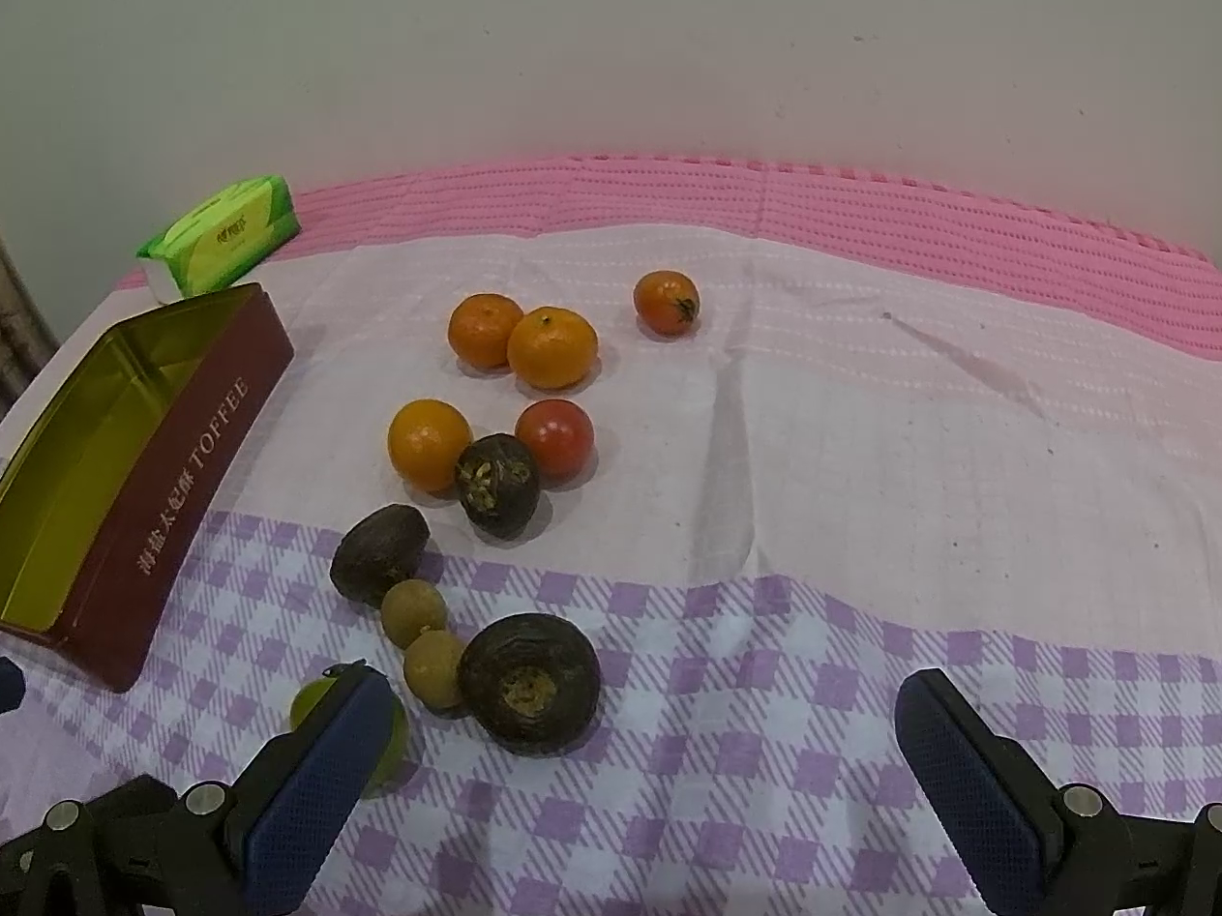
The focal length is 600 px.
the dark brown fruit @ (529, 673) measured width:
41 millimeters
the orange @ (551, 341) camera distance:
249 millimeters
nearer the camera, the green tissue pack or the dark brown fruit @ (529, 673):
The dark brown fruit
measured depth of the red tomato @ (555, 429):
219 millimeters
